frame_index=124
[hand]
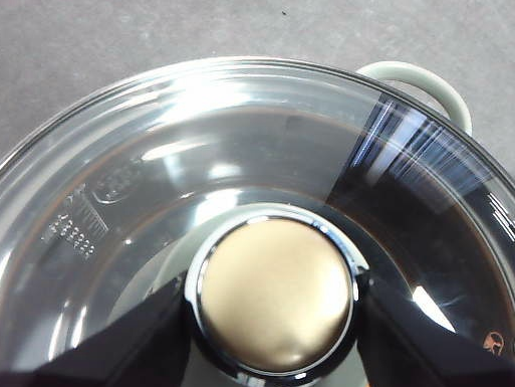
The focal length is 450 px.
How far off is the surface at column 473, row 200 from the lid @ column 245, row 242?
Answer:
134 millimeters.
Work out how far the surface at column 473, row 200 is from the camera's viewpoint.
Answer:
204 millimeters.
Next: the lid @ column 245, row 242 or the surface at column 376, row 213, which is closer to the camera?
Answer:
The lid @ column 245, row 242.
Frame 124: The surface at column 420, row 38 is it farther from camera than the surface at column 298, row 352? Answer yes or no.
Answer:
Yes.
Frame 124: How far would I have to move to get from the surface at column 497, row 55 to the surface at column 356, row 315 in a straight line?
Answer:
383 millimeters.
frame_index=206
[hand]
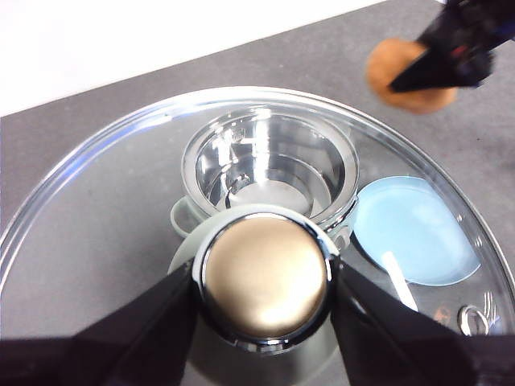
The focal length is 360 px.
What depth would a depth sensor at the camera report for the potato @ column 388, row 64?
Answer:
392 millimeters.
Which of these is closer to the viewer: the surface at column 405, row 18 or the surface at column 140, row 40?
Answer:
The surface at column 140, row 40.
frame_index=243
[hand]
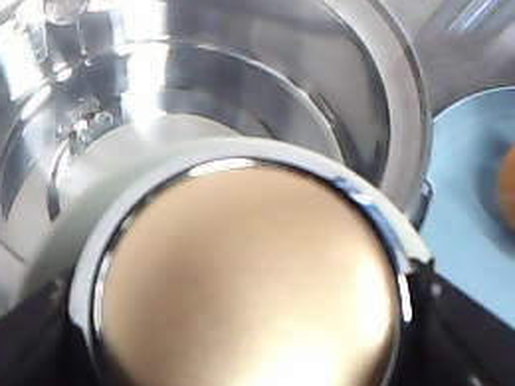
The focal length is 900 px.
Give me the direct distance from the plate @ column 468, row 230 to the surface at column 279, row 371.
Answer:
442 millimeters.
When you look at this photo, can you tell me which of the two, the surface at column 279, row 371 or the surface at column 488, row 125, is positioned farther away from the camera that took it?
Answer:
The surface at column 488, row 125.
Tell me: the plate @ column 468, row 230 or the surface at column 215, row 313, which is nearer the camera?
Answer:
The surface at column 215, row 313.
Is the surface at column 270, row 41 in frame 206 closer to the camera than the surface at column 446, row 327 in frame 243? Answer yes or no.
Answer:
No.
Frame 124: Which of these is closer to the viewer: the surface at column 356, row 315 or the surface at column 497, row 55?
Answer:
The surface at column 356, row 315.
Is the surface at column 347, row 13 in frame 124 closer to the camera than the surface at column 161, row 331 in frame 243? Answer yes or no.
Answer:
No.
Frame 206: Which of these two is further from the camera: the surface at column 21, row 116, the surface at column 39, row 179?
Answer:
The surface at column 21, row 116.
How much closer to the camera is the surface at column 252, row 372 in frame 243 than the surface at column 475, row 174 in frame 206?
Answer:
546 millimeters.
